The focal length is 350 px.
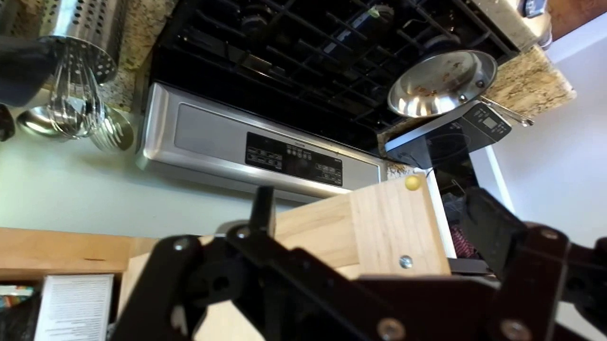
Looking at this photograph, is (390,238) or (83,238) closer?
(390,238)

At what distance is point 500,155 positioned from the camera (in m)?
2.176

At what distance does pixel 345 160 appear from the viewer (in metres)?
1.043

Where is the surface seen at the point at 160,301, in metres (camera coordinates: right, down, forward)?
(-0.035, 0.032, 0.084)

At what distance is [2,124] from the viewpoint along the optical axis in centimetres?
53.3

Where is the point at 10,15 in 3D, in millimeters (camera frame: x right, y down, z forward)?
(-528, -279, 622)

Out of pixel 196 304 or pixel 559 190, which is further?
pixel 559 190

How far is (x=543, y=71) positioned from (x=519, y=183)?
1.233 m

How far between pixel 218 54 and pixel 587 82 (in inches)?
69.06

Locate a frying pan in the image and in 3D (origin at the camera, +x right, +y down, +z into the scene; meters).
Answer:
[443, 85], at (0.384, -0.241, 0.972)

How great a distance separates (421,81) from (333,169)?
1.115 feet

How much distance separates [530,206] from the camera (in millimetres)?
1963

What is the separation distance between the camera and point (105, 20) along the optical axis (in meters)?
0.565

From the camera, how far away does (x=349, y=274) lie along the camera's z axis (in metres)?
0.252

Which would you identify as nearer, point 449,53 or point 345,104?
point 449,53

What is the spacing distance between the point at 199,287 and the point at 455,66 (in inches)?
37.39

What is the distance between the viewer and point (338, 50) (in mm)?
835

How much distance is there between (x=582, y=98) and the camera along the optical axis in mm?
1698
